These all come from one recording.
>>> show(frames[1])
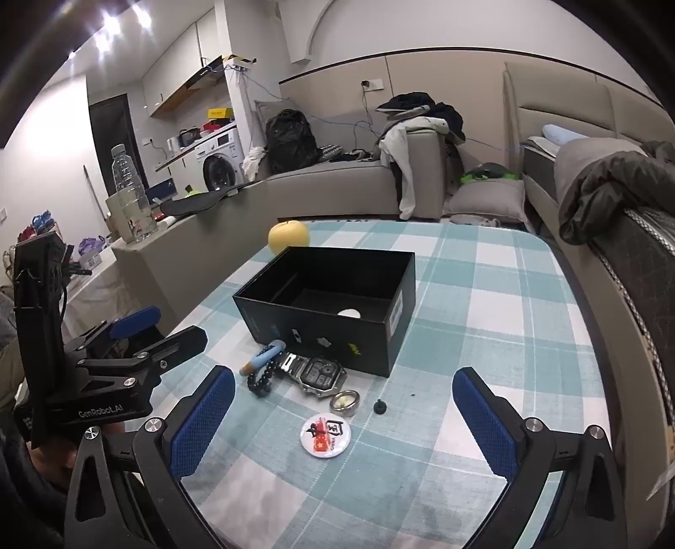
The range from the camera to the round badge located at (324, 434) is 19 cm.
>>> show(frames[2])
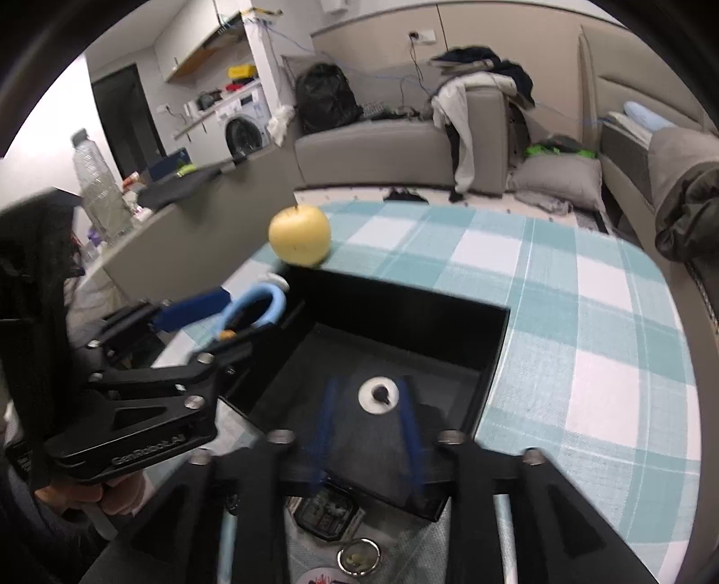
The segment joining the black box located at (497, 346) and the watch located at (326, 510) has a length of 13 cm.
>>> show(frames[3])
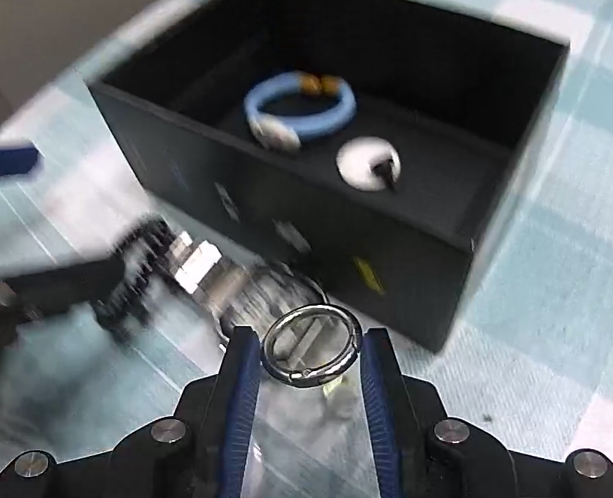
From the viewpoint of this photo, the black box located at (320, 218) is 14 cm away.
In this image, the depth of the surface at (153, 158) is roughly 19 cm.
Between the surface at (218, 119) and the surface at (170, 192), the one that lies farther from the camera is the surface at (218, 119).
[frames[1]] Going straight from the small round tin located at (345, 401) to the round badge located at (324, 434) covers 4 cm.
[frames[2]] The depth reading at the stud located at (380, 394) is 19 cm.
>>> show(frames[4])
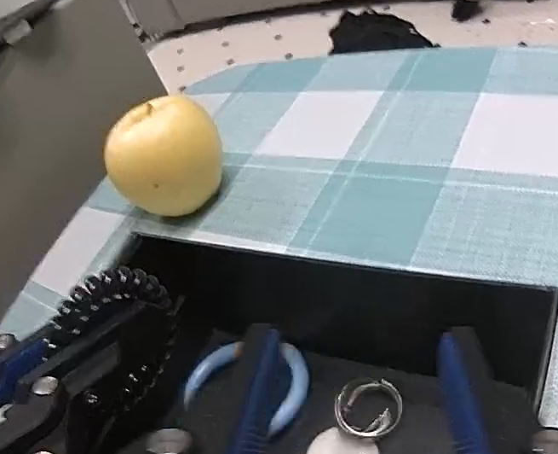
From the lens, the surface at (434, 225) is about 26 cm away.
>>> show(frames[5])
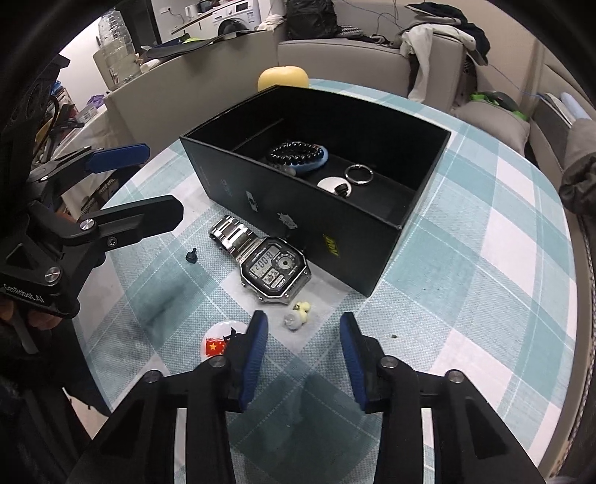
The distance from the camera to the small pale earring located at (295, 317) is 13 cm.
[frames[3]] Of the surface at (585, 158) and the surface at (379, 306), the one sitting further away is the surface at (585, 158).
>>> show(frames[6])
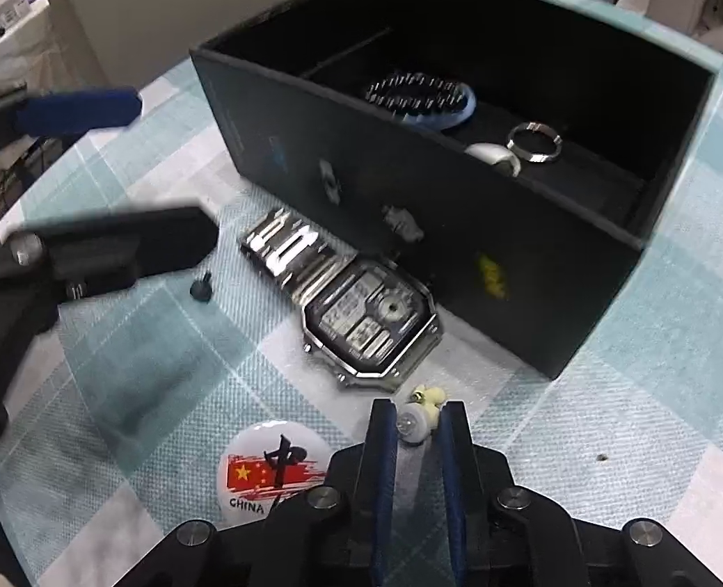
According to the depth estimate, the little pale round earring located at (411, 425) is 12 cm from the camera.
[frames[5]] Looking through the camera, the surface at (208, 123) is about 15 cm away.
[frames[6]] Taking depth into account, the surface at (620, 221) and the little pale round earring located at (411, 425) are 12 cm apart.
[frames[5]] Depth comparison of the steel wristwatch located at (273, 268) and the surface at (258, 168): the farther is the steel wristwatch located at (273, 268).
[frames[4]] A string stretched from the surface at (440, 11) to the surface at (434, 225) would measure 108 cm.
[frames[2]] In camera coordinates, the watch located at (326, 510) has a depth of 12 cm.
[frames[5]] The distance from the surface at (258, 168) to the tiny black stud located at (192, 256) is 9 cm.
